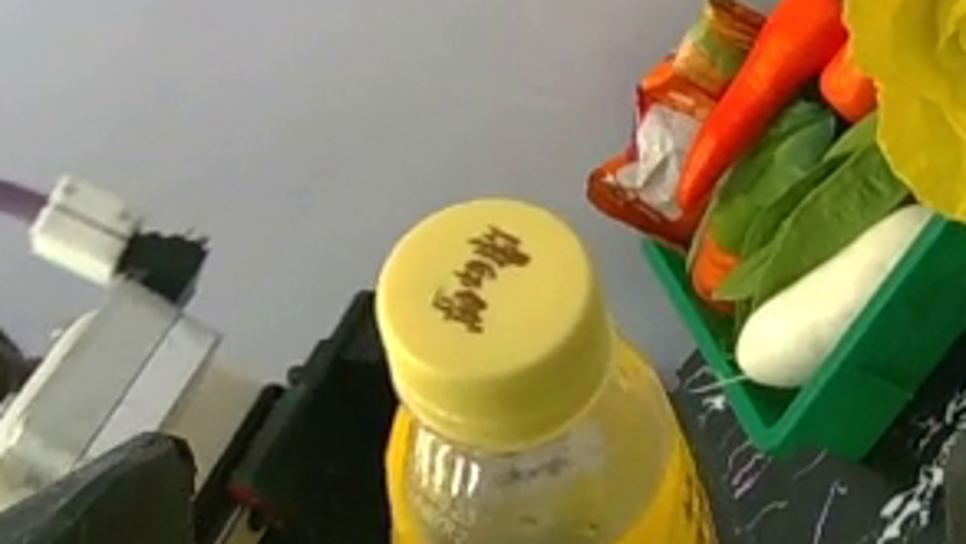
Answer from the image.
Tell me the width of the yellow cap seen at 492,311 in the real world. 1.2 in.
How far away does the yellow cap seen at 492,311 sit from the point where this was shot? 6.8 in.
